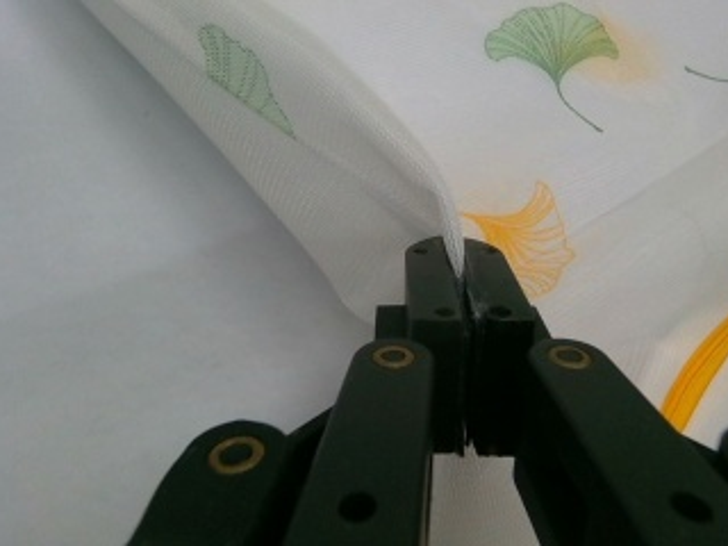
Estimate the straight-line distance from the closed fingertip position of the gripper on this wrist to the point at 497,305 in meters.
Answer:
0.03

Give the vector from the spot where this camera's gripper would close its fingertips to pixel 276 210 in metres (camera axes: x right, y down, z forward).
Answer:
(-0.040, -0.018, 0.015)

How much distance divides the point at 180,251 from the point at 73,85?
0.185 feet

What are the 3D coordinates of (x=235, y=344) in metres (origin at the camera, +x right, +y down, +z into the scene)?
(-0.034, 0.019, 0.134)

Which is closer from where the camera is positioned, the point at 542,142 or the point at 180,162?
the point at 180,162

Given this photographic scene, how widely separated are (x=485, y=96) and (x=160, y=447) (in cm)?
15.3

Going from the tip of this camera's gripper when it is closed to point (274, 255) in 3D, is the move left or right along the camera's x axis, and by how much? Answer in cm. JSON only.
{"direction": "left", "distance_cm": 4.2}

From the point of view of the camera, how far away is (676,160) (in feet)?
0.64

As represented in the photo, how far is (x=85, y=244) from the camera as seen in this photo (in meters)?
0.13

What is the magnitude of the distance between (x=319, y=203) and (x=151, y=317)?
5.3 cm

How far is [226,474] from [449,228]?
0.237 ft

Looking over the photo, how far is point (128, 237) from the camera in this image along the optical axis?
0.14 metres

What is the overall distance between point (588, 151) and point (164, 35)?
0.15 m

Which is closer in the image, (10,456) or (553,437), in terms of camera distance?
(553,437)

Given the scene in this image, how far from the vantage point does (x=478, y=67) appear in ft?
0.59

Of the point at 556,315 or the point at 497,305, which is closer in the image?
the point at 497,305

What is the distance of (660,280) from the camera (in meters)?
0.17

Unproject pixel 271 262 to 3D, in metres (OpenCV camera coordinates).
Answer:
(-0.024, -0.003, 0.131)

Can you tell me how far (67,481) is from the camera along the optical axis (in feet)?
0.39

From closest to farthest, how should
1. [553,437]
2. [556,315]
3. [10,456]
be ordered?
[553,437], [10,456], [556,315]

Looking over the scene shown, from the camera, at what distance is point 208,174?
135mm

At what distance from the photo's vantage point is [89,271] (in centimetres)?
13.1

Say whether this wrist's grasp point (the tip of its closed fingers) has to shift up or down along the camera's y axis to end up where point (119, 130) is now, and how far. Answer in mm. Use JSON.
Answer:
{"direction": "up", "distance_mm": 42}

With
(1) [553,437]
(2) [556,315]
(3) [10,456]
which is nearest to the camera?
(1) [553,437]

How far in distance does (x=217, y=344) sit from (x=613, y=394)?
0.329 feet

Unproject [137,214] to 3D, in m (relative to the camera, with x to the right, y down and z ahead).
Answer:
(-0.061, -0.016, 0.138)

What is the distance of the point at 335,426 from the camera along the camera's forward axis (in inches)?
2.37
